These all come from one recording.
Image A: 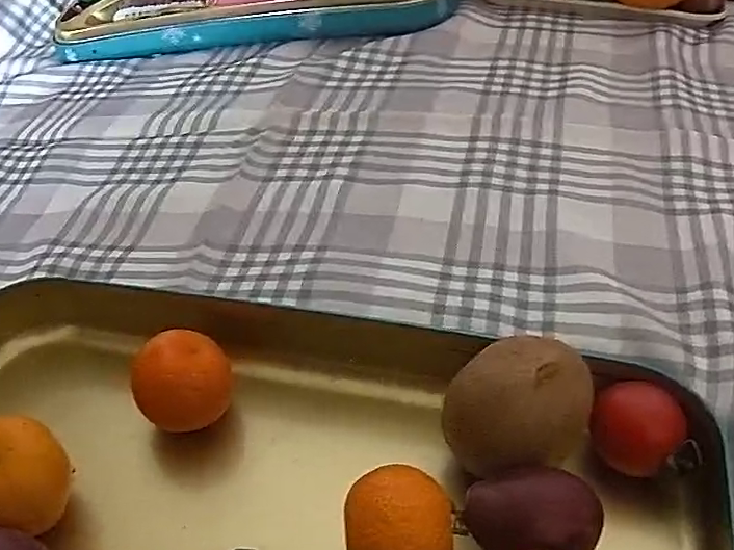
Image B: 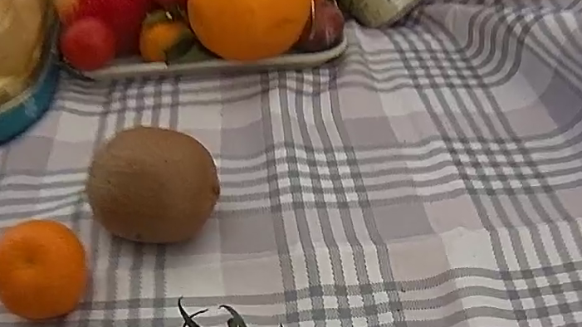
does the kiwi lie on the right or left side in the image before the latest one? right
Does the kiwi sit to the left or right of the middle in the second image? left
